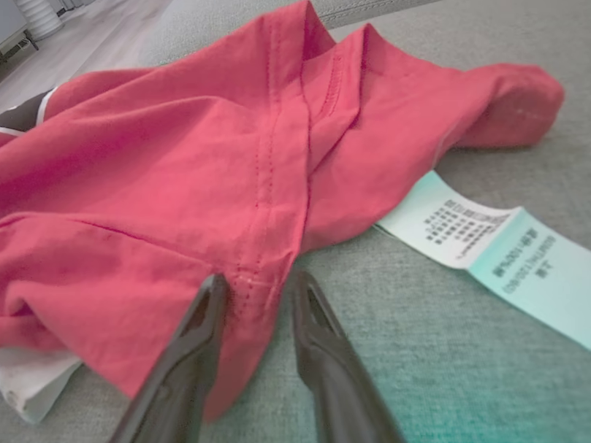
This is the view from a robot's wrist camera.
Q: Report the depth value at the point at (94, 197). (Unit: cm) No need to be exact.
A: 13
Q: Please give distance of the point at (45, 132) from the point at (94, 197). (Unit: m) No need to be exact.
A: 0.03
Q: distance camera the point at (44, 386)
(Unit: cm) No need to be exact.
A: 10
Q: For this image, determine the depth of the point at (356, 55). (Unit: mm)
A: 171
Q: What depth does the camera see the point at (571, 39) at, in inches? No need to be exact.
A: 7
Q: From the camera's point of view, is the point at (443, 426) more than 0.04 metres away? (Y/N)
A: Y
